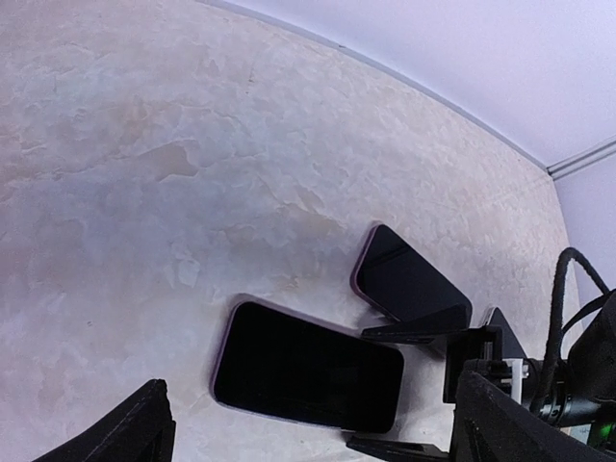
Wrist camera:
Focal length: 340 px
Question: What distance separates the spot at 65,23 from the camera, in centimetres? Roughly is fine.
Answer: roughly 20 cm

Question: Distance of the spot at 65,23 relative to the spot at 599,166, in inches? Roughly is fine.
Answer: roughly 39 in

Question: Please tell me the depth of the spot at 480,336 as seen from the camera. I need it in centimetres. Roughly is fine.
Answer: roughly 21 cm

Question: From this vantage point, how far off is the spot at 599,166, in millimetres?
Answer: roughly 593 mm

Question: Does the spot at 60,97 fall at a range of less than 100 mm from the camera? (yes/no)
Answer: no

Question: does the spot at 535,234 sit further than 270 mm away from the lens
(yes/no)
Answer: yes

